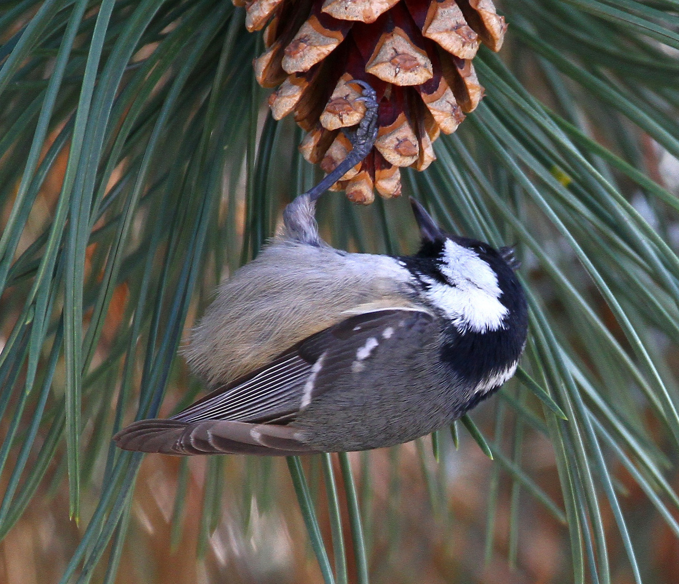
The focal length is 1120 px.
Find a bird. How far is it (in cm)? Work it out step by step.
Pixel: (344, 344)
Opposite edges: (117, 435), (517, 283)
Apparent size = √((517 - 117)² + (435 - 283)²) = 428 px
True size ≈ 9.6 cm
Depth = focal length · true size / apparent size = 1120 · 9.6 / 428 = 25.1 cm
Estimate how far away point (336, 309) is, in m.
0.262
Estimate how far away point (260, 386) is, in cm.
24.3
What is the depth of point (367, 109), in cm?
21.3
